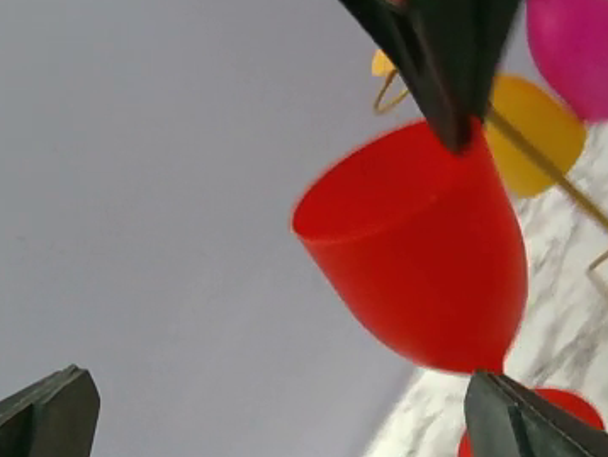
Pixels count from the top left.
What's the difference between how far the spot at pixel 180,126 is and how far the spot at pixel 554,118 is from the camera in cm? The spot at pixel 180,126 is 23.4 cm farther back.
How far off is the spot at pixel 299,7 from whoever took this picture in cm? It's 81.4 cm away.
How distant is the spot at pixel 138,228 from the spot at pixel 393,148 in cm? Close to 51.1 cm.
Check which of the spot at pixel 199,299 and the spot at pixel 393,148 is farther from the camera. The spot at pixel 199,299, by depth.
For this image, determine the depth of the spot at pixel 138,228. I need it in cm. Maybe 75.9 cm.
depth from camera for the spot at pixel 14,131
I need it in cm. About 71.1 cm from the camera.
